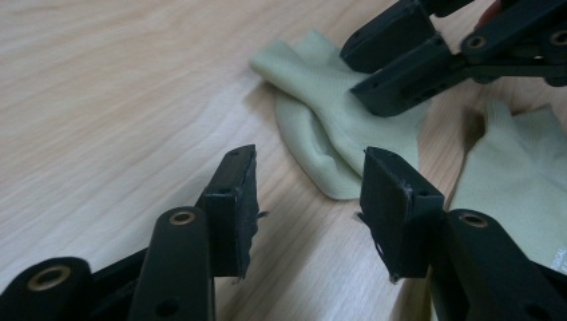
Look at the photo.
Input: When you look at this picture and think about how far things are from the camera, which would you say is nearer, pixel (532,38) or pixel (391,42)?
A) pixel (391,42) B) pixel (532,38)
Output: B
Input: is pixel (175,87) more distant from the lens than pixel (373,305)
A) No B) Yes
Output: B
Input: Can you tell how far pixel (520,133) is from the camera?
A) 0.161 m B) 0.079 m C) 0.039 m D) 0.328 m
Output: A
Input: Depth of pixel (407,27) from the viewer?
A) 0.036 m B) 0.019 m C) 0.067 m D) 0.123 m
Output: D
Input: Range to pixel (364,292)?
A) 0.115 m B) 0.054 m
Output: A
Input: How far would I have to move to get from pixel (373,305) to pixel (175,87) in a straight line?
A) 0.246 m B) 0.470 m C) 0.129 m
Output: C
